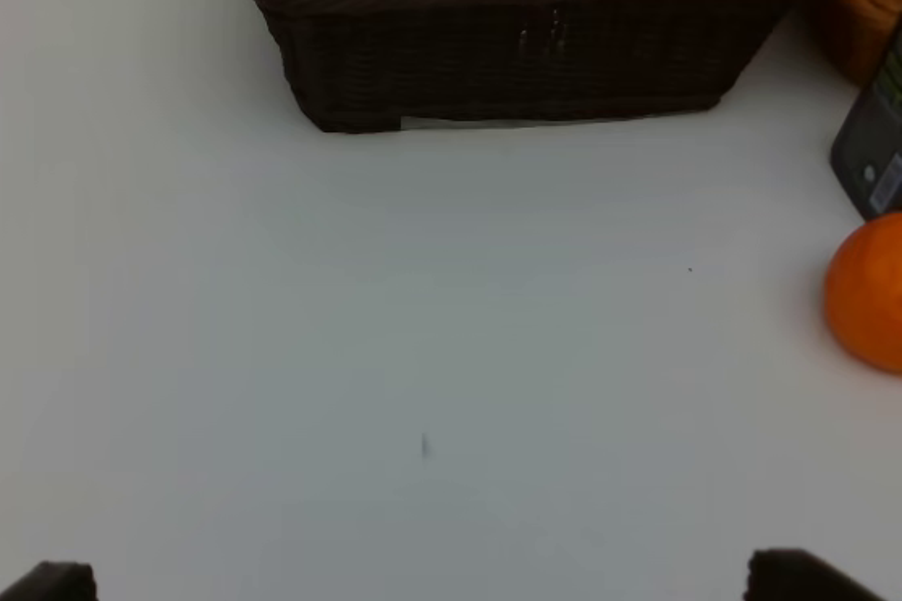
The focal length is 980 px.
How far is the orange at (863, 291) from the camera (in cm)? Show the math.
Physical size: about 6.2 cm
Edges: (863, 225), (863, 359)
Size in pixels = 359 - 225 = 134 px
Distance from the camera = focal length * physical size / size in pixels = 980 * 6.2 / 134 = 45.3 cm
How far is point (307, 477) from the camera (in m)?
0.418
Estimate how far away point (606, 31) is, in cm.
49.3
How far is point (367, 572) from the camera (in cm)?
39.4
